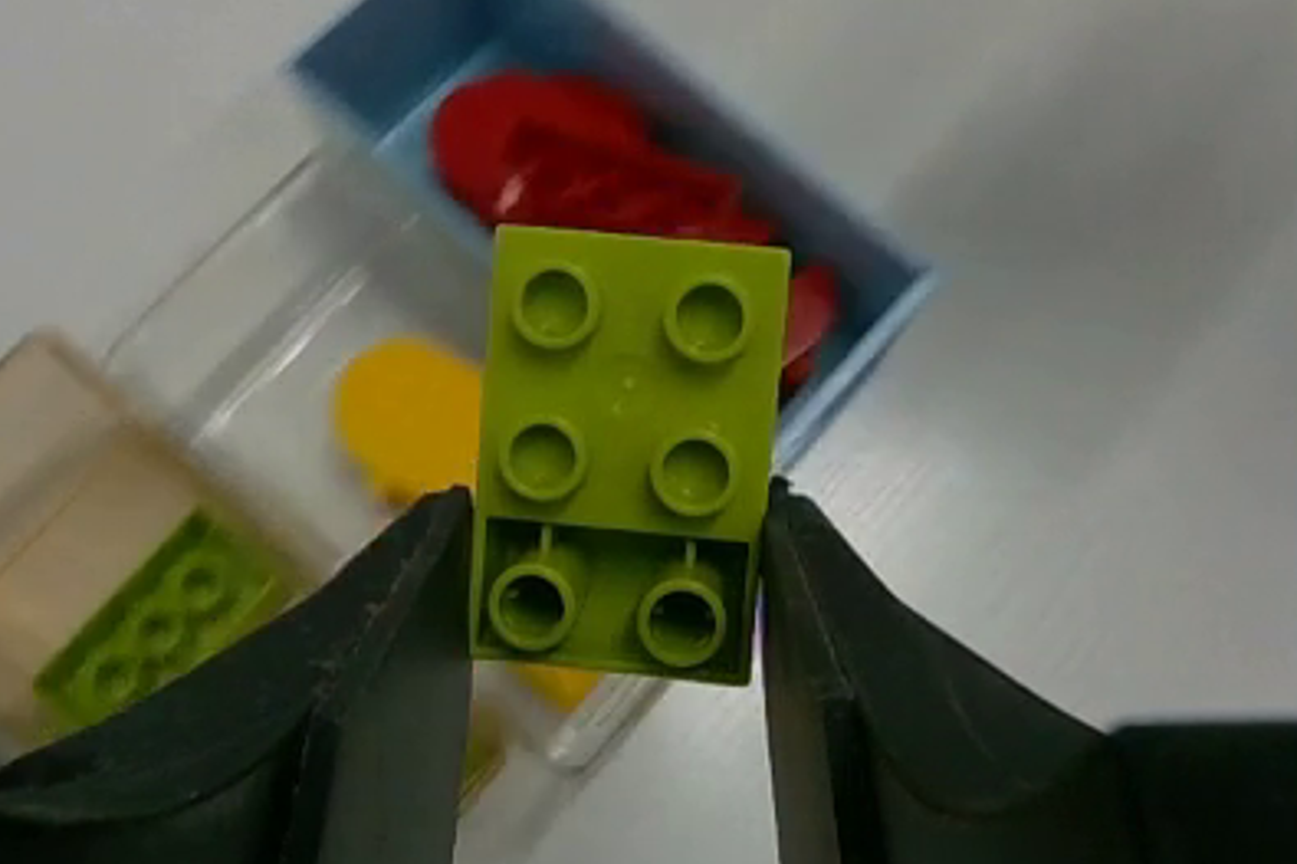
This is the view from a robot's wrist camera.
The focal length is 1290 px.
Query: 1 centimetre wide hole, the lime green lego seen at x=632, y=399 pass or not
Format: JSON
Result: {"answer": false}
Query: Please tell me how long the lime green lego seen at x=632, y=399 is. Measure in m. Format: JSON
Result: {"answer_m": 0.045}
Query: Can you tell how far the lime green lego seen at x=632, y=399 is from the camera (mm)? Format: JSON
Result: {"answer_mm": 131}
